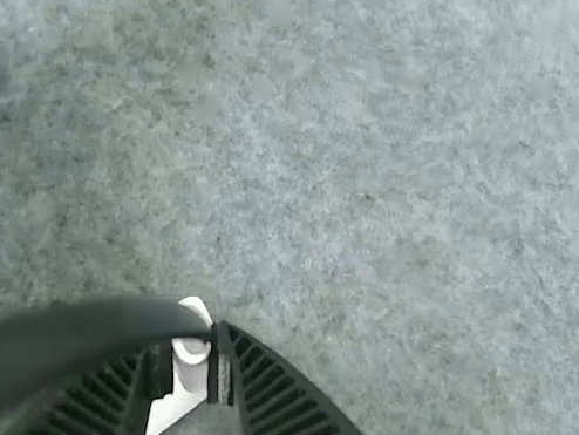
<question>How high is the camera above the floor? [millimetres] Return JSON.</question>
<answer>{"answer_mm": 178}</answer>
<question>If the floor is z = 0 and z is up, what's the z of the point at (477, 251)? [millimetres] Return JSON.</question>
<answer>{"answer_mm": 0}</answer>
